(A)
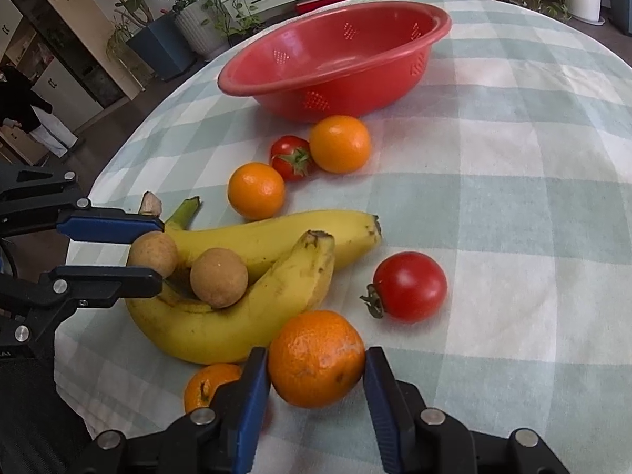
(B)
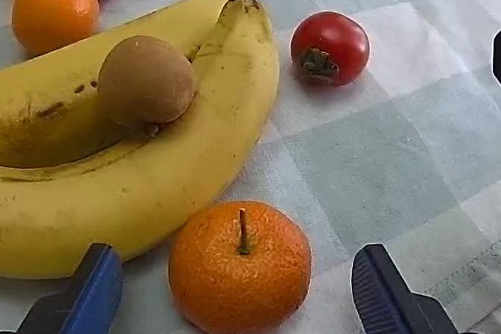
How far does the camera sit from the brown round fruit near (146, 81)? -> 127 mm
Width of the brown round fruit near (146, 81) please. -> 28 mm
